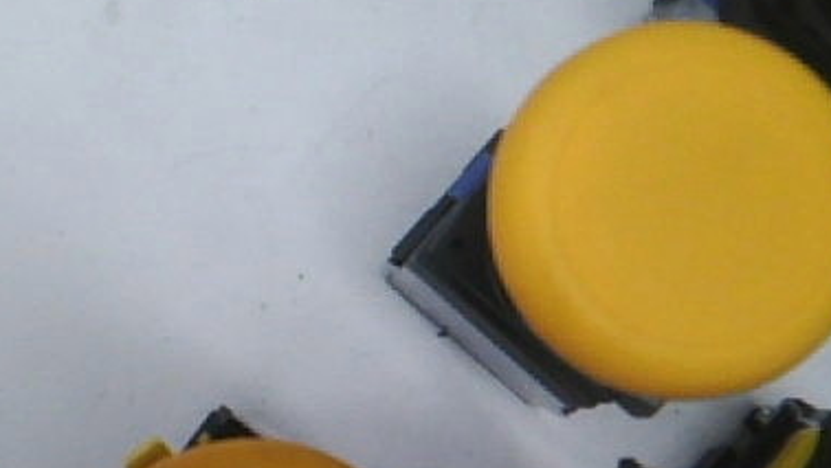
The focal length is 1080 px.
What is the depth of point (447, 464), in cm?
17.9
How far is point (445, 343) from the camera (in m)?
0.181
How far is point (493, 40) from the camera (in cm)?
18.6
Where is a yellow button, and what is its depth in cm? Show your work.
Position in the image: (680, 198)
Edges: (549, 77), (816, 344)
Span in the image = √((816 − 549)² + (344 − 77)²) = 378 px
Physical span ≈ 3.7 cm
Depth = focal length × physical span / span in the image = 1080 × 3.7 / 378 = 10.6 cm
